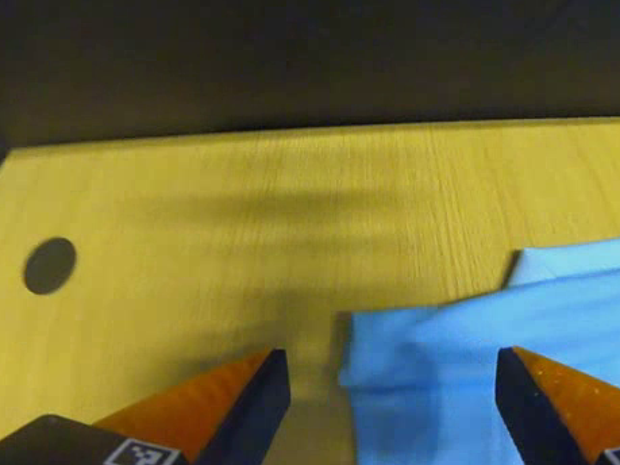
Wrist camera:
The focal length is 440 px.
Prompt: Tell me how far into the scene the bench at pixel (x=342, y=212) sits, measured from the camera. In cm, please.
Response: 30.6

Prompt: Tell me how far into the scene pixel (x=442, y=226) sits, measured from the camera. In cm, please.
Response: 28.6

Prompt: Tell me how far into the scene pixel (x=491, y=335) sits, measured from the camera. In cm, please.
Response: 22.4

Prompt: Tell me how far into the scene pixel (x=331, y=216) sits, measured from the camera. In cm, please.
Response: 30.5

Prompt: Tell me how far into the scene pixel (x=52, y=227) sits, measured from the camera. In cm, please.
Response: 33.8

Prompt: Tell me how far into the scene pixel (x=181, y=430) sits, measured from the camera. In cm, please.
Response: 9.8

